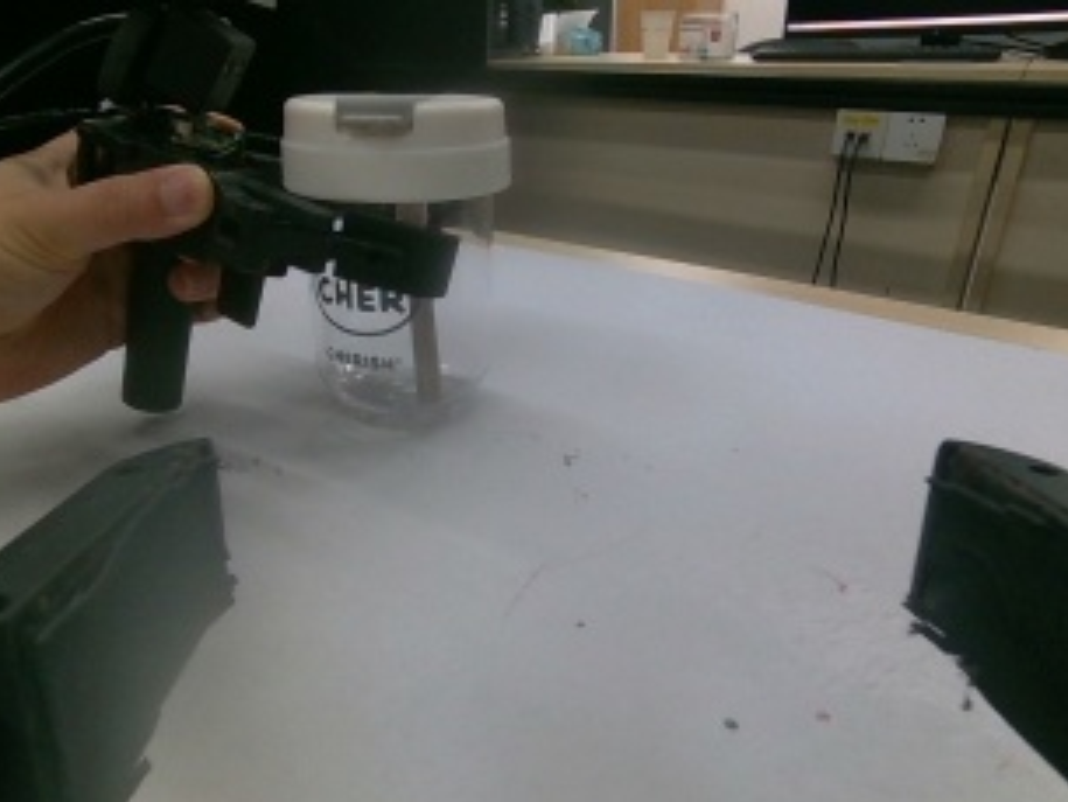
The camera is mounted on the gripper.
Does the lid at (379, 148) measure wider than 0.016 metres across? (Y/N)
Y
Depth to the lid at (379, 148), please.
0.244 metres, roughly.
